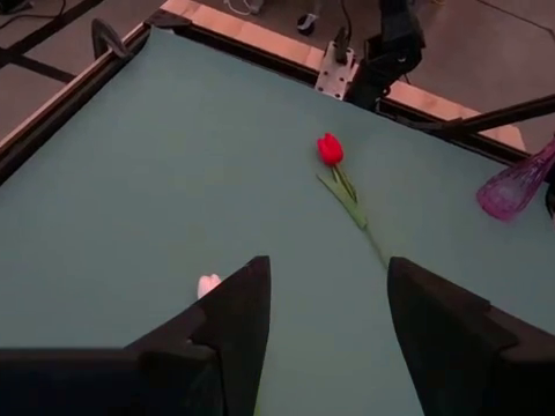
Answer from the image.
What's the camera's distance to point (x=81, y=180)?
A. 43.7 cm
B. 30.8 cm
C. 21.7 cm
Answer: A
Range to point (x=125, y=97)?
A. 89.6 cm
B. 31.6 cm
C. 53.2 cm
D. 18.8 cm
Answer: C
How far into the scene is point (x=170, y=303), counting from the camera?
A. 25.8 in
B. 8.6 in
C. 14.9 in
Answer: C
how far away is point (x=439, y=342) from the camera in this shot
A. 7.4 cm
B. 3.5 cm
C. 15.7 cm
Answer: A
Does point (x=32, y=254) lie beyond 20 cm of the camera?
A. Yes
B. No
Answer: A
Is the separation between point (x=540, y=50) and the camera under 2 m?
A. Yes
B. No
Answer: B
